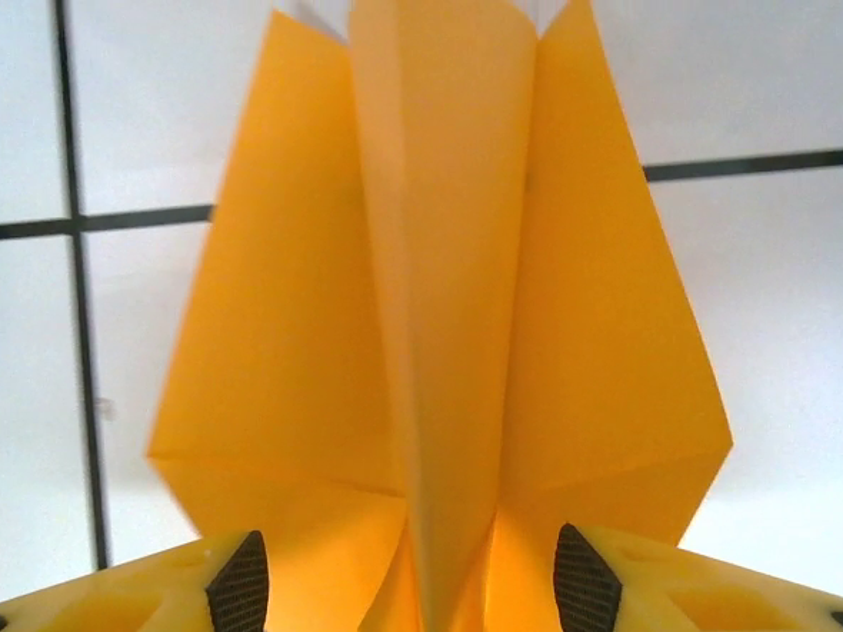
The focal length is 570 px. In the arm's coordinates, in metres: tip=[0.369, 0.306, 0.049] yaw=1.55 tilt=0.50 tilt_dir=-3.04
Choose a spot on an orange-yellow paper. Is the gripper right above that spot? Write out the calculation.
Orange-yellow paper: pixel (489, 389)
Spot straight below the gripper: (417, 516)
Error right in the image ≈ 0.016 m
Error up in the image ≈ 0.026 m
Image right, in the arm's axes = (cos(yaw), sin(yaw)) = (cos(1.55), sin(1.55)) = (0.021, 1.000)
Image up, in the arm's axes = (-sin(yaw), cos(yaw)) = (-1.000, 0.021)
Move = error right * image right + error up * image up = 0.016 * (0.021, 1.000) + 0.026 * (-1.000, 0.021) = (-0.026, 0.017) m
New position = tip + move = (0.369, 0.306) + (-0.026, 0.017) = (0.343, 0.323) m
Length of the move = sqrt((-0.026)^2 + 0.017^2) = 0.031 m
Lined up (within 0.02 m)? 0.031 >= 0.02, so no
